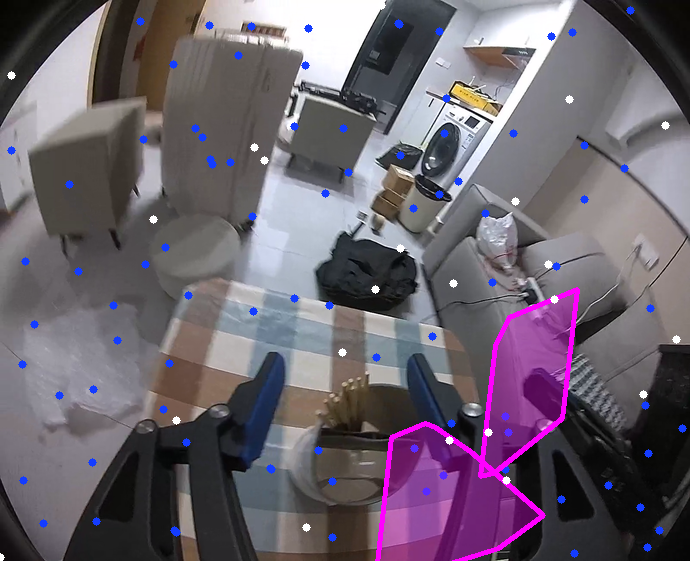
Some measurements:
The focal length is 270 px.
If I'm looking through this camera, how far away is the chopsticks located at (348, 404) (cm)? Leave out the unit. 21.8
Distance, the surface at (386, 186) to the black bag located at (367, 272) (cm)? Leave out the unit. 102.9
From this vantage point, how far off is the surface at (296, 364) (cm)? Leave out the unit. 40.1
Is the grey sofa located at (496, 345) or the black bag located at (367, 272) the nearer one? grey sofa
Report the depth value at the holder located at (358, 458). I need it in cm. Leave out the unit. 24.3
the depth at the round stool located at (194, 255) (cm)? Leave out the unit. 64.7
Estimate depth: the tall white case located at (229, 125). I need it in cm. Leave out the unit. 59.1
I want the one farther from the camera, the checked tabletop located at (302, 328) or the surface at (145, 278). surface at (145, 278)
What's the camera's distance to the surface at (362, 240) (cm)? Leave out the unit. 119.0
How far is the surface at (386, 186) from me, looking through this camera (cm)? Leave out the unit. 177.4
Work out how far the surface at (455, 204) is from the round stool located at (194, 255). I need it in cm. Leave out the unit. 139.4
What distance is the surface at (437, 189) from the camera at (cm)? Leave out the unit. 141.6
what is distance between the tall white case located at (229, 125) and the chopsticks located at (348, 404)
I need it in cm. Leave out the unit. 76.0
